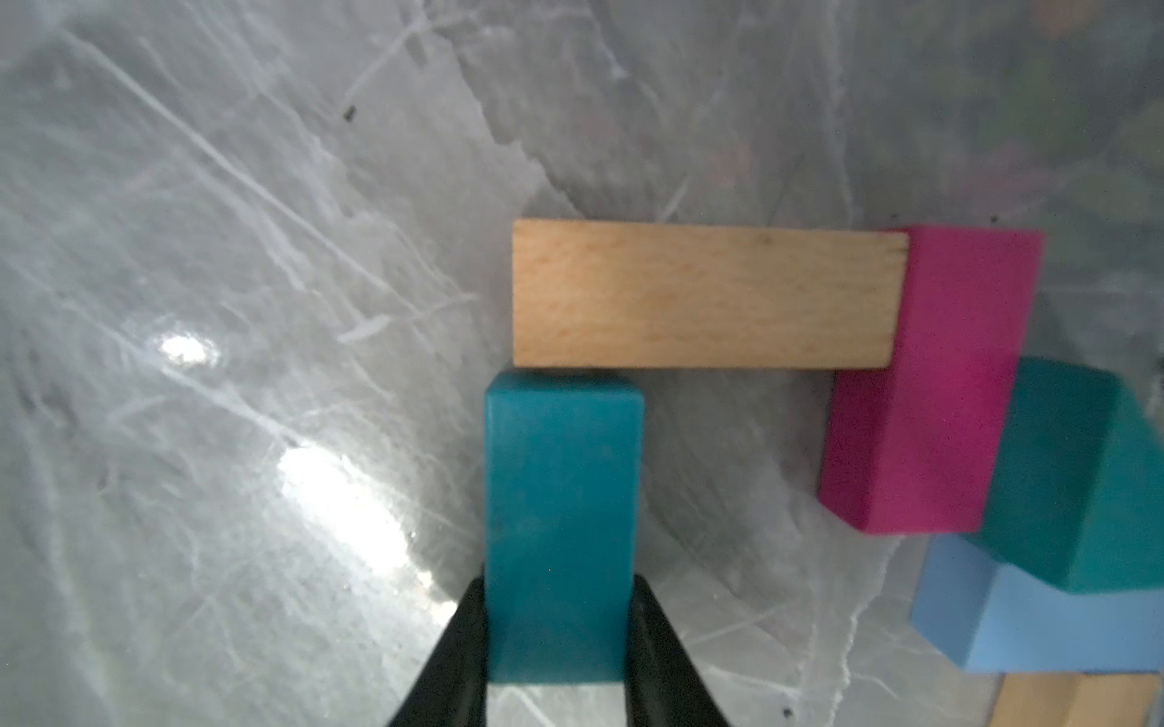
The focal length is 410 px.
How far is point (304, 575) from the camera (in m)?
0.085
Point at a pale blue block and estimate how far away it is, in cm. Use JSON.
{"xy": [996, 619], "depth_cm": 9.1}
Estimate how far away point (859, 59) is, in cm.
7.5
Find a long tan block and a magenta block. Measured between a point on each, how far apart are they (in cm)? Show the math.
Long tan block: at (628, 296), depth ~ 6.6 cm
Magenta block: at (919, 415), depth ~ 7.5 cm
Offset across the image ~ 5.9 cm
Depth offset = 7.5 - 6.6 = 0.9 cm
Straight-line distance = sqrt(offset across the image**2 + depth offset**2) = sqrt(5.9**2 + 0.9**2) = 6.0 cm
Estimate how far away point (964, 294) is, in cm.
7.0
